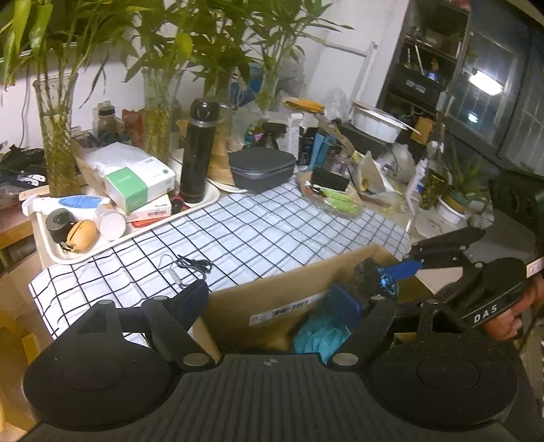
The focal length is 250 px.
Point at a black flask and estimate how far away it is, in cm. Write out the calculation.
Location: (197, 153)
Edge pixels: (184, 149), (211, 153)
Size in pixels = √((211 − 184)² + (153 − 149)²) = 27 px
Real size ≈ 5.9 cm
Distance from the camera = focal length × real size / size in pixels = 250 × 5.9 / 27 = 54.6 cm
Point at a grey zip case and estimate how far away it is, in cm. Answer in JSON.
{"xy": [262, 167], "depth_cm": 64.8}
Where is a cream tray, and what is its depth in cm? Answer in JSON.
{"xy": [78, 258], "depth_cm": 34.0}
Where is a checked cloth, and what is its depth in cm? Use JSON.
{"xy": [258, 231], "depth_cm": 55.7}
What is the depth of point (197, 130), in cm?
48.1
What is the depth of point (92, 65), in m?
0.636
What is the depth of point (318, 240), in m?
0.590
